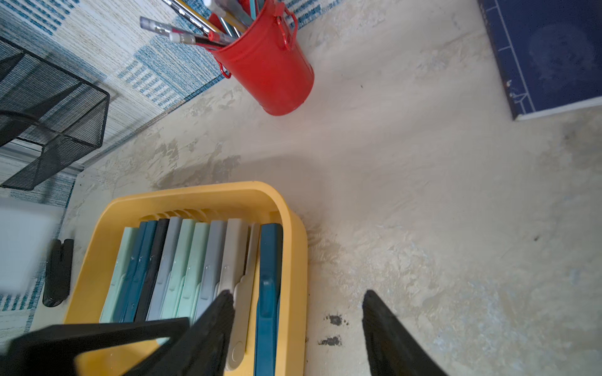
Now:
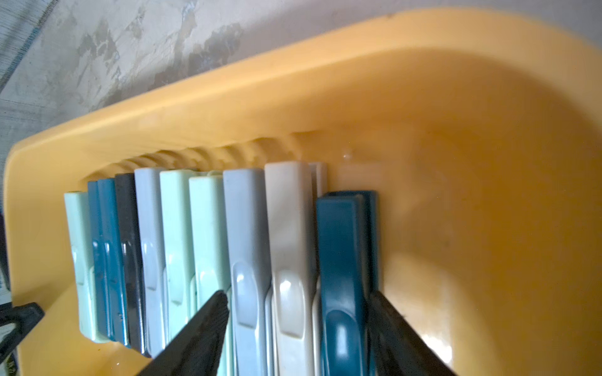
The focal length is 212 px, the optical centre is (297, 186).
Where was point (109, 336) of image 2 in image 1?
[120, 325]
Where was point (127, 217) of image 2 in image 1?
[159, 243]
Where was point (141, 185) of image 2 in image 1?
[171, 225]
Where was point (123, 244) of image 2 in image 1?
[150, 258]
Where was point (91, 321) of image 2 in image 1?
[110, 311]
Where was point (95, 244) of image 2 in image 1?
[132, 259]
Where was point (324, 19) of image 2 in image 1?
[273, 161]
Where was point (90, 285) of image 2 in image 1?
[118, 286]
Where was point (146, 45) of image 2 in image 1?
[194, 155]
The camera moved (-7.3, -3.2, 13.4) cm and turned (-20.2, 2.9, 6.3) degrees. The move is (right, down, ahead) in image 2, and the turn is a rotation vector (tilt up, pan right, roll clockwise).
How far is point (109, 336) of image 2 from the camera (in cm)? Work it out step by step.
Match in image 1: (120, 325)
Lens distortion: small, but non-square pixels can throw off triangulation
Depth ≈ 19.0 cm
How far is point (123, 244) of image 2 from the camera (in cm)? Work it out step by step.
Match in image 1: (150, 258)
Lens distortion: small
Without the rotation = (150, 258) rotated by (20.2, -2.9, -6.3) degrees = (149, 197)
Parallax in y = 197 − 244 = -47 px
Pixels from centre = 197 − 186 = 11 px
Depth = (focal length × move down − pixels from centre × move ahead) ÷ parallax = (212 × (-3.2) − 11 × 13.4) ÷ (-47) = (-678.4 − 147.4) ÷ (-47) = -825.8 ÷ (-47) = 17.6 cm
